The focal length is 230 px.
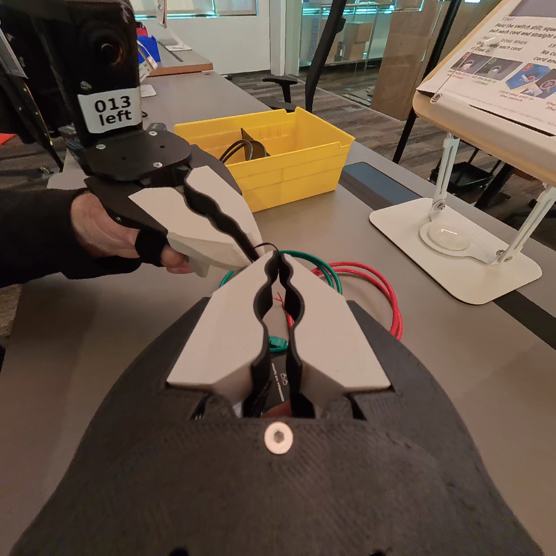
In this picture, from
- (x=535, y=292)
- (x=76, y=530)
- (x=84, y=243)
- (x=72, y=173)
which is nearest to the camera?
(x=76, y=530)

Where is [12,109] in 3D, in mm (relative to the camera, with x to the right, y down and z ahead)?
(-1688, -1070, 1482)

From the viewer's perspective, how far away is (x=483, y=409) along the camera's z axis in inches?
9.12

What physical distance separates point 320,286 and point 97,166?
0.169 meters

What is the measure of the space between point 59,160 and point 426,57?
133.92 inches

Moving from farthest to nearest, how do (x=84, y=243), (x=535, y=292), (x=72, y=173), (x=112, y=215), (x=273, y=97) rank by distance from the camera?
1. (x=273, y=97)
2. (x=72, y=173)
3. (x=535, y=292)
4. (x=84, y=243)
5. (x=112, y=215)

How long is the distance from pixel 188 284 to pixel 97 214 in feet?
0.474

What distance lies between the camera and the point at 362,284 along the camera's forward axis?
33.4 centimetres

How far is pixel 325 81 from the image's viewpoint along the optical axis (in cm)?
402.4

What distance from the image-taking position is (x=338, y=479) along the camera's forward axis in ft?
0.144

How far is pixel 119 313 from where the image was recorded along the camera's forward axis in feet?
0.991

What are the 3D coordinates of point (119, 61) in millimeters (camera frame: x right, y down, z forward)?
(-95, -129, 139)

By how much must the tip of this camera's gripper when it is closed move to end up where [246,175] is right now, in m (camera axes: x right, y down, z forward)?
(-0.051, -0.150, 0.223)

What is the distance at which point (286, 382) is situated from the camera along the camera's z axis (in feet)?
0.745

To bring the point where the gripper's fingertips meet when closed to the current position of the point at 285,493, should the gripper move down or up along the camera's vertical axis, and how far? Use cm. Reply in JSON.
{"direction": "down", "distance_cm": 5.4}

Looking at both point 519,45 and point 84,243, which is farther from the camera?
point 519,45

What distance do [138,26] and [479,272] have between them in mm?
2748

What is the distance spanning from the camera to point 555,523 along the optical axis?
18.1 centimetres

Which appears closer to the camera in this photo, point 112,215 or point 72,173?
point 112,215

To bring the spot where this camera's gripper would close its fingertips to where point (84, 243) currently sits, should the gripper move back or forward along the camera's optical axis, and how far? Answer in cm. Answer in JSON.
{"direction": "forward", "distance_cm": 9.4}

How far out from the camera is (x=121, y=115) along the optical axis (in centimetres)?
16.8

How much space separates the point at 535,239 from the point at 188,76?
92.79 inches

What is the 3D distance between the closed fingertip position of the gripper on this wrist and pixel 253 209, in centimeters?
31.2

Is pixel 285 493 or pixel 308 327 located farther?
pixel 308 327

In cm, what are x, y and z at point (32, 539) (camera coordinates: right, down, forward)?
(-4.2, 4.5, 4.0)

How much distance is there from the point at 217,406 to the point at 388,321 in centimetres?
28.5

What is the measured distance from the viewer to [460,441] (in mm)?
53
